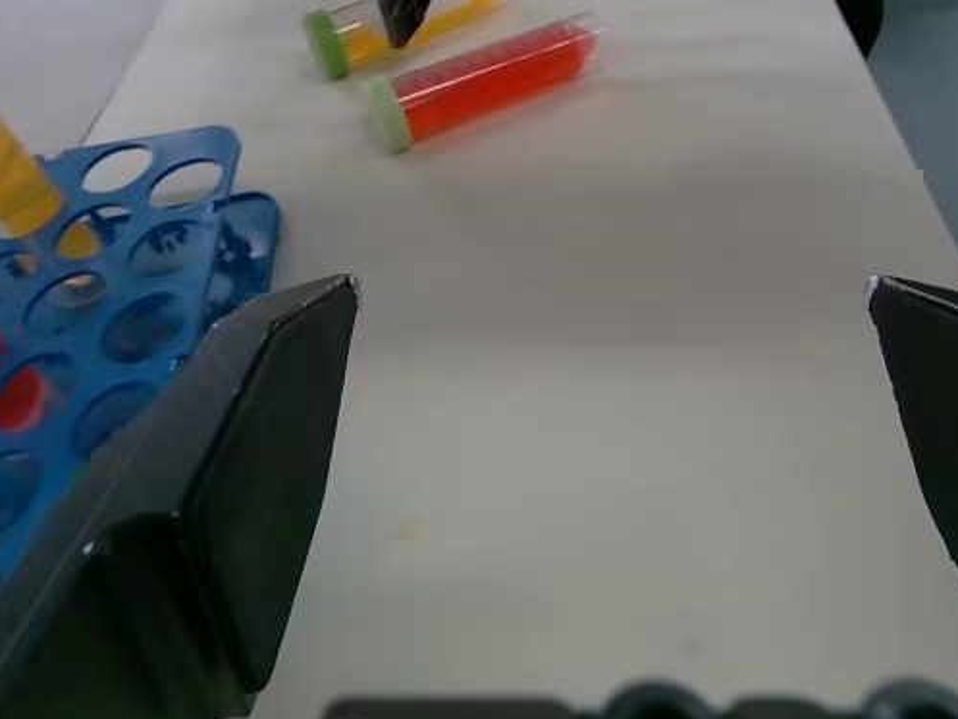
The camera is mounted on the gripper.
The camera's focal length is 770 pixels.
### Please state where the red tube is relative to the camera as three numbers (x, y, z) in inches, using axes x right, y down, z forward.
-2.3, -2.8, 13.3

